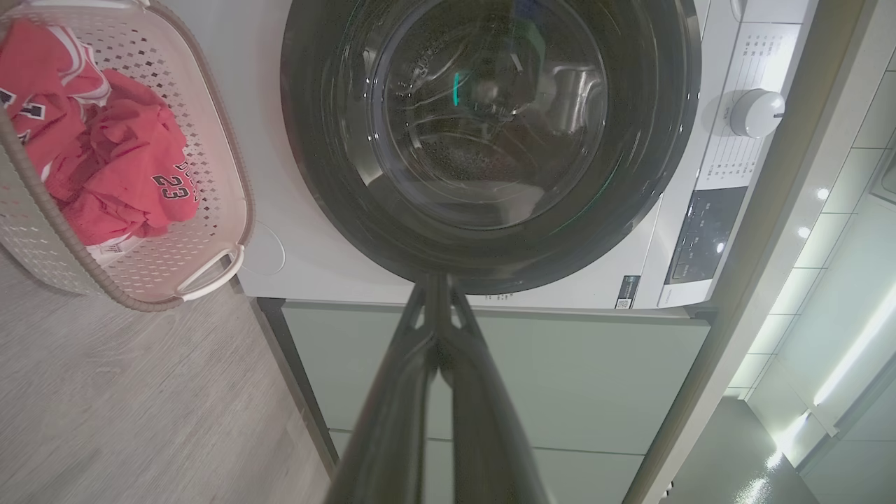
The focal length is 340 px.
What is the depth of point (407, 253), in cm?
52.1
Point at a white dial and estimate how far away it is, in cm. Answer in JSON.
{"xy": [756, 112], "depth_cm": 40.1}
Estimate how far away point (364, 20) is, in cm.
39.1
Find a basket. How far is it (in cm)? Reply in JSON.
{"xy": [209, 182], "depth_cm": 48.1}
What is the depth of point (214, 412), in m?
0.63
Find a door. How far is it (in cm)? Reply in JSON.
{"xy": [491, 139], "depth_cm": 48.2}
